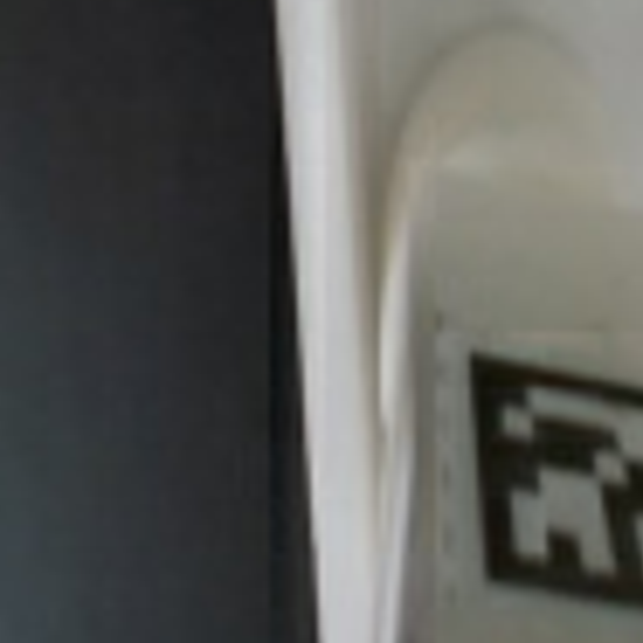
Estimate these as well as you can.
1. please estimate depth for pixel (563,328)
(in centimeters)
9.9 centimeters
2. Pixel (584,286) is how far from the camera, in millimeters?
104 millimeters
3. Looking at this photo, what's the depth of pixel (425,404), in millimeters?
90 millimeters
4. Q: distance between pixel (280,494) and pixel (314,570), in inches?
0.3 inches
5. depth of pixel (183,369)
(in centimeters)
16.2 centimeters
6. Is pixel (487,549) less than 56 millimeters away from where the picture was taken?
nope
